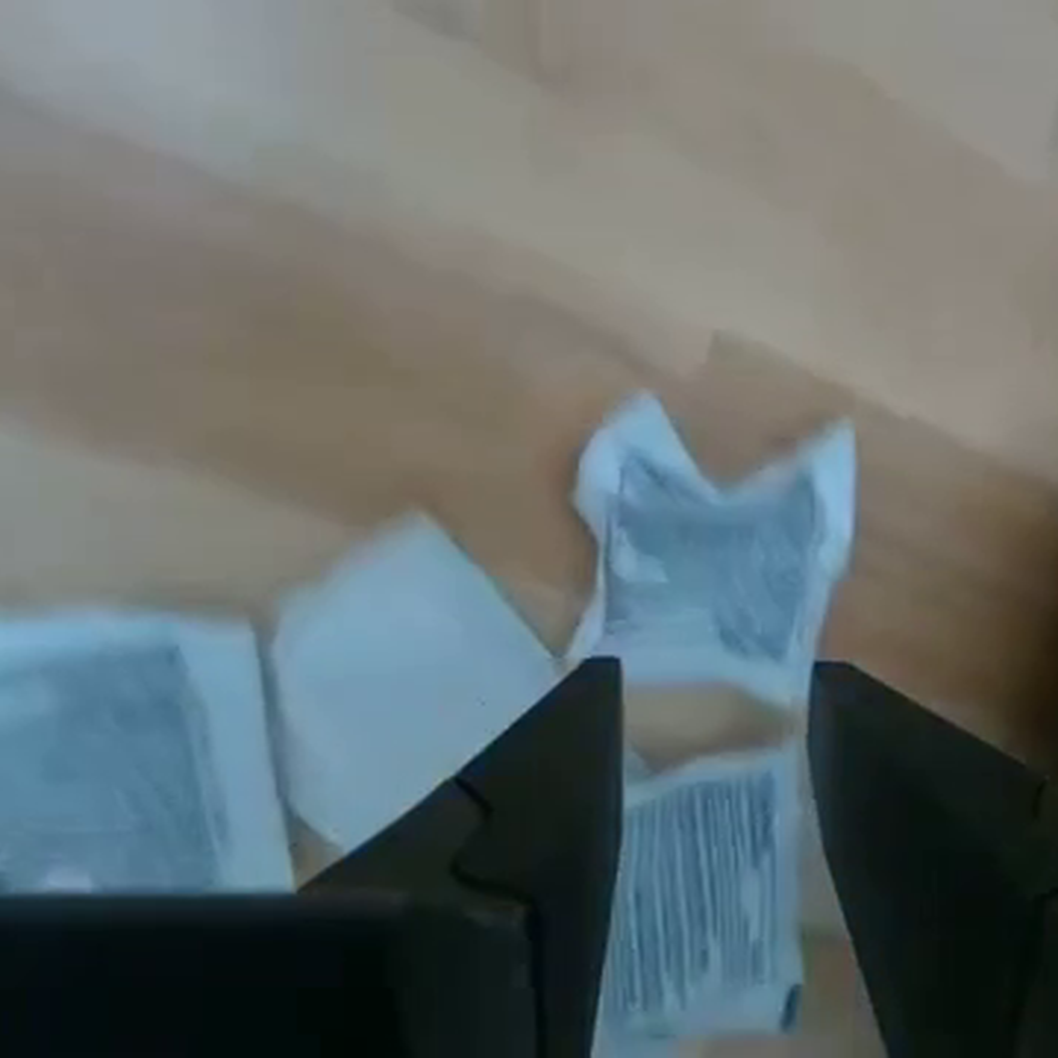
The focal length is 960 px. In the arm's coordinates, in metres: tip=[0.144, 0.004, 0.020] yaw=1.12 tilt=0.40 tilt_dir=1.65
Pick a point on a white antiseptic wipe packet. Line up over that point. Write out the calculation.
White antiseptic wipe packet: at (721, 571)
Spot straight below the gripper: (634, 633)
Gap right in the image ~ 0.014 m
Gap up in the image ~ 0.008 m
Image right, in the arm's axes = (cos(yaw), sin(yaw)) = (cos(1.12), sin(1.12)) = (0.436, 0.900)
Image up, in the arm's axes = (-sin(yaw), cos(yaw)) = (-0.900, 0.436)
Move = gap right * image right + gap up * image up = 0.014 * (0.436, 0.900) + 0.008 * (-0.900, 0.436) = (-0.001, 0.016) m
New position = tip + move = (0.144, 0.004) + (-0.001, 0.016) = (0.143, 0.020) m
Length of the move = sqrt((-0.001)**2 + 0.016**2) = 0.016 m
Already lined up (within 0.02 m)? 0.016 < 0.02, so yes
